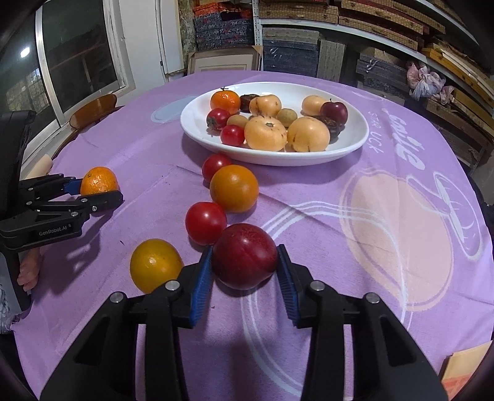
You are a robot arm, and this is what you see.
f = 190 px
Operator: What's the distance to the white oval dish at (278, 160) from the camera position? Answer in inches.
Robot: 6.3 in
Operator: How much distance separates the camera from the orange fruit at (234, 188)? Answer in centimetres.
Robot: 13.5 cm
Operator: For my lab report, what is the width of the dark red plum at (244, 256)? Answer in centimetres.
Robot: 3.7 cm
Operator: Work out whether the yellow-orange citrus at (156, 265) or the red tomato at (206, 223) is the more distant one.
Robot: the red tomato
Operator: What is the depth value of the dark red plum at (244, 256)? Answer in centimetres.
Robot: 9.8 cm
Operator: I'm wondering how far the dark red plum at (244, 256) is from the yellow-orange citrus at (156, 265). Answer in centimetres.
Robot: 5.2 cm
